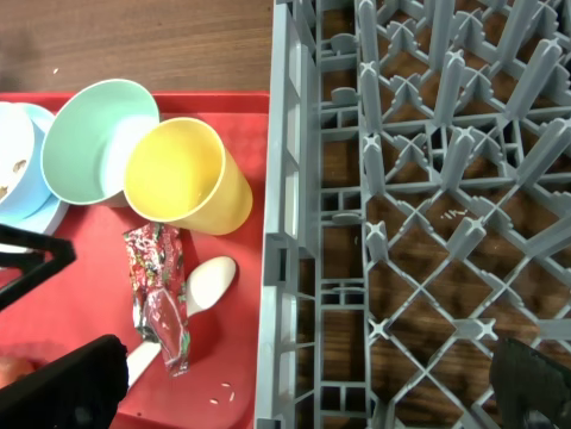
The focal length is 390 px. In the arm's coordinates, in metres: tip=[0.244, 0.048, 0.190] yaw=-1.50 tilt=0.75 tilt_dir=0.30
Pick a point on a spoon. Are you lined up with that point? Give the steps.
Spoon: pixel (212, 275)
Where the gripper would land if lowered vertically: (363, 339)
Error right in the picture ~ -0.121 m
Error up in the picture ~ 0.048 m
Picture right, in the arm's axes = (cos(yaw), sin(yaw)) = (cos(-1.50), sin(-1.50)) = (0.071, -0.997)
Picture up, in the arm's axes = (-sin(yaw), cos(yaw)) = (0.997, 0.071)
Move = error right * picture right + error up * picture up = -0.121 * (0.071, -0.997) + 0.048 * (0.997, 0.071) = (0.039, 0.124) m
New position = tip + move = (0.244, 0.048) + (0.039, 0.124) = (0.283, 0.172) m
Length of the move = sqrt(0.039**2 + 0.124**2) = 0.130 m
Lined up (within 0.02 m)? 0.130 >= 0.02, so no
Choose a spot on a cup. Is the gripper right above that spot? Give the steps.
Cup: pixel (186, 184)
Where the gripper would land if lowered vertically: (363, 339)
Error right in the picture ~ -0.139 m
Error up in the picture ~ 0.119 m
Picture right, in the arm's axes = (cos(yaw), sin(yaw)) = (cos(-1.50), sin(-1.50)) = (0.071, -0.997)
Picture up, in the arm's axes = (-sin(yaw), cos(yaw)) = (0.997, 0.071)
Move = error right * picture right + error up * picture up = -0.139 * (0.071, -0.997) + 0.119 * (0.997, 0.071) = (0.109, 0.147) m
New position = tip + move = (0.244, 0.048) + (0.109, 0.147) = (0.353, 0.195) m
Length of the move = sqrt(0.109**2 + 0.147**2) = 0.183 m
Lined up (within 0.02 m)? 0.183 >= 0.02, so no
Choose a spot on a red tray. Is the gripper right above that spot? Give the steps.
Red tray: pixel (75, 309)
Where the gripper would land if lowered vertically: (363, 339)
Error right in the picture ~ -0.259 m
Error up in the picture ~ 0.021 m
Picture right, in the arm's axes = (cos(yaw), sin(yaw)) = (cos(-1.50), sin(-1.50)) = (0.071, -0.997)
Picture up, in the arm's axes = (-sin(yaw), cos(yaw)) = (0.997, 0.071)
Move = error right * picture right + error up * picture up = -0.259 * (0.071, -0.997) + 0.021 * (0.997, 0.071) = (0.003, 0.260) m
New position = tip + move = (0.244, 0.048) + (0.003, 0.260) = (0.247, 0.308) m
Length of the move = sqrt(0.003**2 + 0.260**2) = 0.260 m
Lined up (within 0.02 m)? 0.260 >= 0.02, so no
